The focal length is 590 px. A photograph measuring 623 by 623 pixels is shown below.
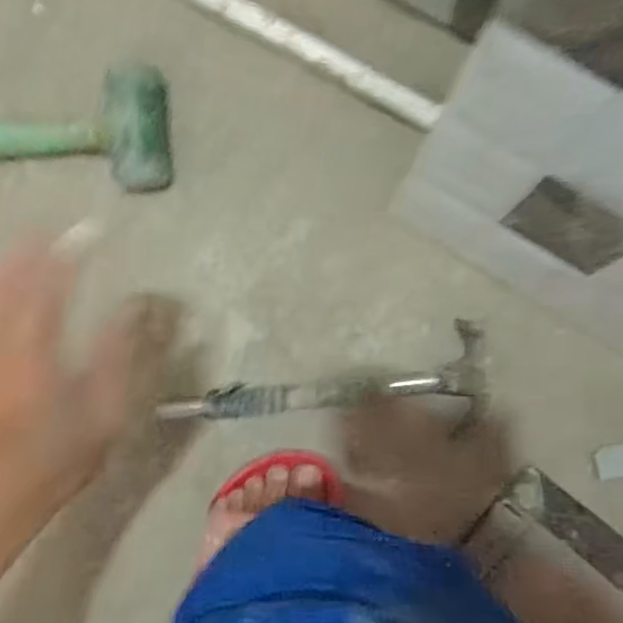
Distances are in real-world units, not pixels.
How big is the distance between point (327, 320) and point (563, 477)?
0.243 metres

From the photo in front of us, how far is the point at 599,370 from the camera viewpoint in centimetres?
47.7

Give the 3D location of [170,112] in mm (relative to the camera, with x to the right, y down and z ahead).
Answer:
(-122, -172, 507)

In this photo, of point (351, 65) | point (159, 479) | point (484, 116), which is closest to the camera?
point (484, 116)

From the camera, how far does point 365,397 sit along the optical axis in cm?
49.4

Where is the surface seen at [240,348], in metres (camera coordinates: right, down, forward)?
(-0.061, 0.033, 0.510)

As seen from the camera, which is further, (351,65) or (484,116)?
(351,65)

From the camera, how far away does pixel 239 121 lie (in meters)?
0.497

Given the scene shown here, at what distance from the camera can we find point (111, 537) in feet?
1.698

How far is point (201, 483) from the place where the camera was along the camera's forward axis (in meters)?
0.522

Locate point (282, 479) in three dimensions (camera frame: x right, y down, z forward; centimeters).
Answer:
(-2.4, 13.5, 47.2)

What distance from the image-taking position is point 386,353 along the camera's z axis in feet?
1.626

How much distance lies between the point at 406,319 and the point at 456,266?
60mm

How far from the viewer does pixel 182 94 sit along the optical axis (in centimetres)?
50.3

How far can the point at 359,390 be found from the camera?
0.494m

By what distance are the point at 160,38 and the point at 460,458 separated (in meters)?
0.434

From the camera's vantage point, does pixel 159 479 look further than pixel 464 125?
Yes

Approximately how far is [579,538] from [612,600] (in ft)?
0.192

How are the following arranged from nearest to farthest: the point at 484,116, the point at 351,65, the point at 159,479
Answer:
the point at 484,116, the point at 351,65, the point at 159,479

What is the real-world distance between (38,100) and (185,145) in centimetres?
14.2

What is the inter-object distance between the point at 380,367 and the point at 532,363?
0.135 metres

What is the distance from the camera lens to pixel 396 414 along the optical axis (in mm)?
488
